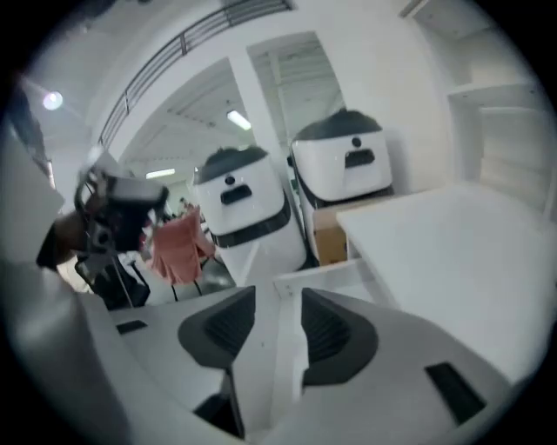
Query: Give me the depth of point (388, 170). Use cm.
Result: 55.1 centimeters
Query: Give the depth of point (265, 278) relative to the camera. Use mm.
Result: 296 millimeters
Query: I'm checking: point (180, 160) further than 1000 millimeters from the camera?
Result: yes
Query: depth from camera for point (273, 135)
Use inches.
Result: 44.2 inches
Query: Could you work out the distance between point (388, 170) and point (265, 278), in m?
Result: 0.781 meters
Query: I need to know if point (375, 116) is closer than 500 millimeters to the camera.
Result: no
